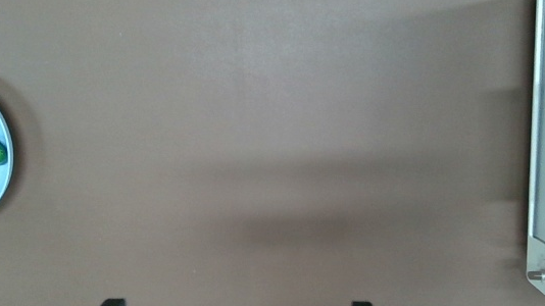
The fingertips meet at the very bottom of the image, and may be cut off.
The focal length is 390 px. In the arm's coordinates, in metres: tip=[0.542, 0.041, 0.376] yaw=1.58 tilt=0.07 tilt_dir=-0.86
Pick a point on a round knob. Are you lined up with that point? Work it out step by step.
Round knob: pixel (544, 275)
Spot straight below the gripper: (280, 158)
Error right in the picture ≈ 0.308 m
Error up in the picture ≈ -0.131 m
Picture right, in the arm's axes = (cos(yaw), sin(yaw)) = (cos(1.58), sin(1.58)) = (-0.009, 1.000)
Picture up, in the arm's axes = (-sin(yaw), cos(yaw)) = (-1.000, -0.009)
Move = error right × picture right + error up × picture up = 0.308 × (-0.009, 1.000) + (-0.131) × (-1.000, -0.009) = (0.128, 0.309) m
Goal = tip + move = (0.542, 0.041) + (0.128, 0.309) = (0.670, 0.350) m
Length of the move = √(0.128² + 0.309²) = 0.334 m
Lined up (within 0.02 m)? 0.334 ≥ 0.02, so no
